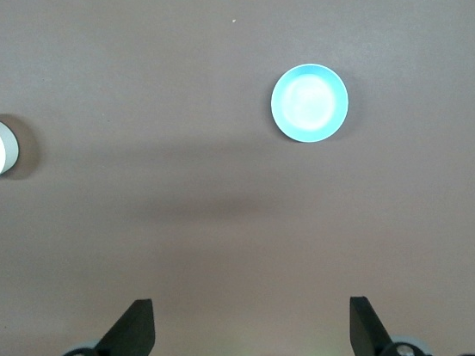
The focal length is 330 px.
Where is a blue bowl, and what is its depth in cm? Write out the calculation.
Location: (308, 103)
Endpoints: (270, 103), (348, 103)
Span in pixels = 348 - 270 = 78 px
True span ≈ 12.5 cm
Depth = focal length × true span / span in pixels = 330 × 12.5 / 78 = 52.9 cm
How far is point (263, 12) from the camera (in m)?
0.52
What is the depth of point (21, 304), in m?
0.69
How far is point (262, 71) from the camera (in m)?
0.55
